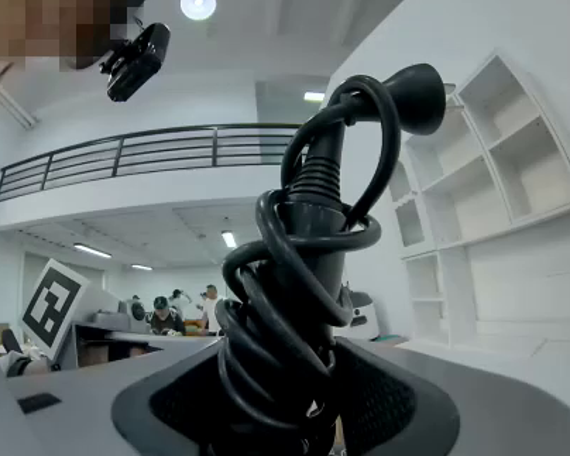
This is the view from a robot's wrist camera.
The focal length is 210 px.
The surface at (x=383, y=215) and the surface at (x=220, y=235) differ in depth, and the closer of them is the surface at (x=383, y=215).
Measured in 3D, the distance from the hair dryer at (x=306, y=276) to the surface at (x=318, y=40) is 4.46 m.
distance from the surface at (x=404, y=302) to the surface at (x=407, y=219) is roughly 0.70 m
